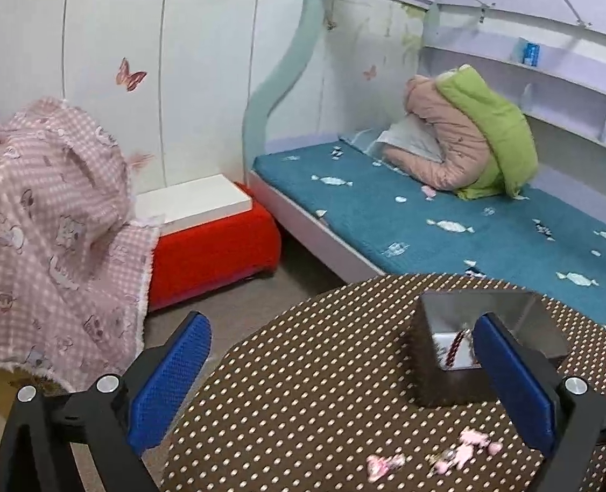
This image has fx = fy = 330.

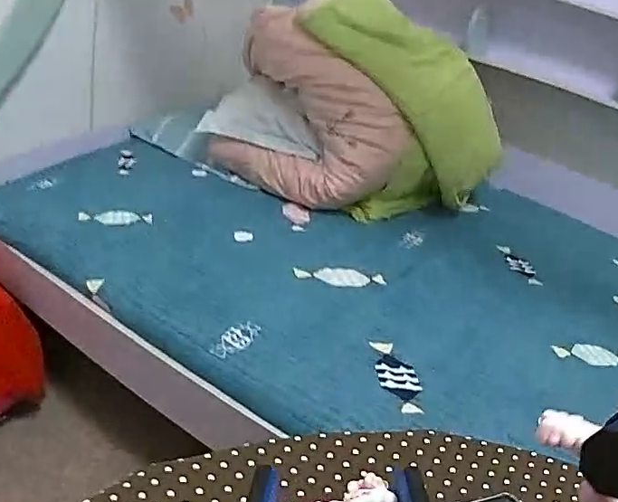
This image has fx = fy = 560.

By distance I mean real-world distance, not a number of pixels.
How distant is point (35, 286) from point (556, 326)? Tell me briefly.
Close to 1054 mm.
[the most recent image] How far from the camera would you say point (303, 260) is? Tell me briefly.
I'd estimate 1101 mm.
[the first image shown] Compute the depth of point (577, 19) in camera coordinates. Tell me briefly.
861 mm or so.
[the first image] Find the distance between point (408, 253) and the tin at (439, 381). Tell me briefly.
My estimate is 740 mm.
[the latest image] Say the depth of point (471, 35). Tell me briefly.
1441 mm.
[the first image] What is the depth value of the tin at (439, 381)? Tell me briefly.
The depth is 237 mm.
